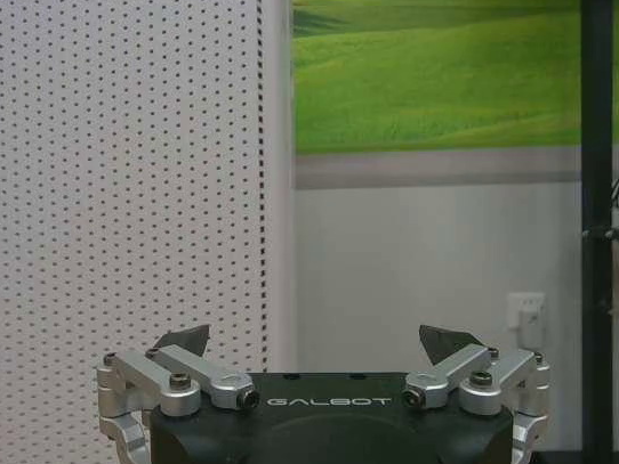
### Please tell me the depth of the white perforated appliance at pixel [97, 179] as seen from the camera. Measure in cm.
56.4

### Please tell me the depth of the spot at [499, 251] as seen from the camera. Measure in cm.
106.5

### Please tell me the depth of the spot at [7, 310] as seen from the camera. Measure in cm.
57.3

### Please tell me the depth of the spot at [23, 384] as seen from the camera. Measure in cm.
57.5

### Please tell me the depth of the spot at [594, 296] as seen from the camera. Measure in cm.
92.3

